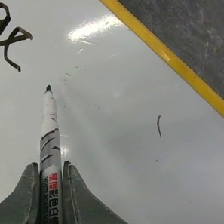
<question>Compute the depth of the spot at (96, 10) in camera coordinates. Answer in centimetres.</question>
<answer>19.0 centimetres</answer>
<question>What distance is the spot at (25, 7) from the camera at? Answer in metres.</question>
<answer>0.199 metres</answer>
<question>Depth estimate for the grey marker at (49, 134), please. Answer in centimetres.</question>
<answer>14.6 centimetres</answer>
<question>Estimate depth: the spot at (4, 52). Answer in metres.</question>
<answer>0.210 metres</answer>
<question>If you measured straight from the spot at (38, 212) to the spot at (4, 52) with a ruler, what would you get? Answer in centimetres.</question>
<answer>15.0 centimetres</answer>
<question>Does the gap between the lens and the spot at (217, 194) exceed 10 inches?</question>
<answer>nope</answer>
